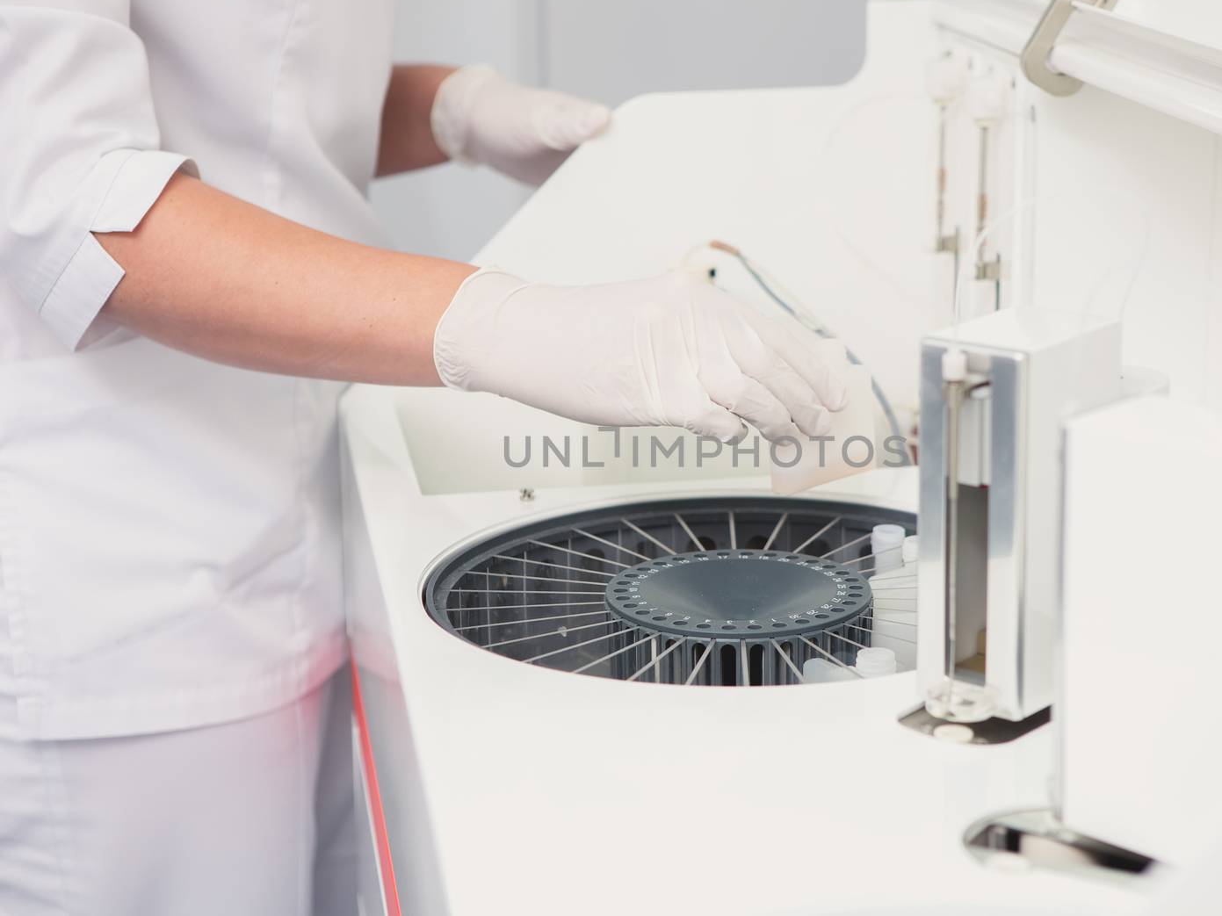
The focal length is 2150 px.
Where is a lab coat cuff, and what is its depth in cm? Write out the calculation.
Location: (109, 217)
Endpoints: (60, 337), (151, 150)
Size in pixels = sqrt((151 - 60)^2 + (337 - 150)^2) = 208 px
Actual size ≈ 10.7 cm
Distance = focal length * actual size / size in pixels = 2150 * 10.7 / 208 = 110.6 cm
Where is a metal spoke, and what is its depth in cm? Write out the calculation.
Location: (524, 606)
Endpoints: (444, 610), (604, 602)
Size in pixels = sqrt((604 - 444)^2 + (610 - 602)^2) = 160 px
Actual size ≈ 8.2 cm
Distance = focal length * actual size / size in pixels = 2150 * 8.2 / 160 = 110.2 cm
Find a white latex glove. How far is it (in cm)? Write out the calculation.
Location: (637, 354)
Endpoints: (437, 329), (842, 385)
Size in pixels = sqrt((842 - 437)^2 + (385 - 329)^2) = 409 px
Actual size ≈ 20.9 cm
Distance = focal length * actual size / size in pixels = 2150 * 20.9 / 409 = 109.9 cm
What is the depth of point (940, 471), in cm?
88.3
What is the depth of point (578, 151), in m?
1.423
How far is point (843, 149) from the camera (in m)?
1.427
